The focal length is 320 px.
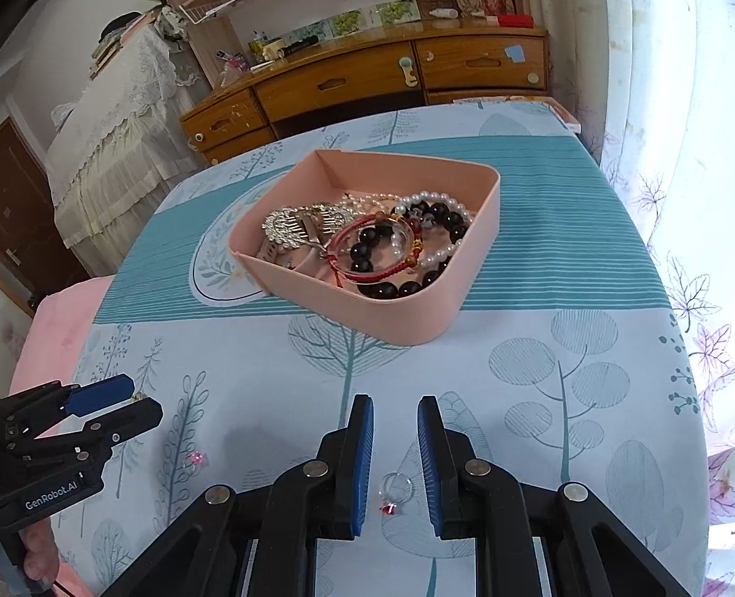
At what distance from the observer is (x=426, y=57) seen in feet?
2.14

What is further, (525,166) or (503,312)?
(525,166)

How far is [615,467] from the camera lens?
10.7 centimetres

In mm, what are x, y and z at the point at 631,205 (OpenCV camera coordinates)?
(424, -167, 381)

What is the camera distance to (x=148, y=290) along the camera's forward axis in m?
0.34

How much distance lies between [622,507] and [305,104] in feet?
3.47

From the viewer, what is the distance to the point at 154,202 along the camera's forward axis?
1.11 meters

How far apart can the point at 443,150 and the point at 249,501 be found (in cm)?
33.4

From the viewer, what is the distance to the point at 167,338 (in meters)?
0.27

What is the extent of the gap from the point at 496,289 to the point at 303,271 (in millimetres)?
131

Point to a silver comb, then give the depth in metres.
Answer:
[296,228], 0.235 metres

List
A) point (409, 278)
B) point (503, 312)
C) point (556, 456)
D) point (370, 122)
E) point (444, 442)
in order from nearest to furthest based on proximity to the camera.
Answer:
point (444, 442) → point (556, 456) → point (503, 312) → point (409, 278) → point (370, 122)

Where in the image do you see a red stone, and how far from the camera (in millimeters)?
[395, 490], 139 millimeters

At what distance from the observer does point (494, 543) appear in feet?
0.15

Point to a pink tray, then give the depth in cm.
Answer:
(432, 325), 17.2 cm

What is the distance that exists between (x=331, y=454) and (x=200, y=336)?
8.43 inches

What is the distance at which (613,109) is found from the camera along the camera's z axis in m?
0.39

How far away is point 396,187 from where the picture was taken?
0.26 m

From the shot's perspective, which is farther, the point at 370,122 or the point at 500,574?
the point at 370,122

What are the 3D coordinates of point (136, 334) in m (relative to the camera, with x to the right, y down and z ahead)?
(-0.262, 0.033, 0.293)
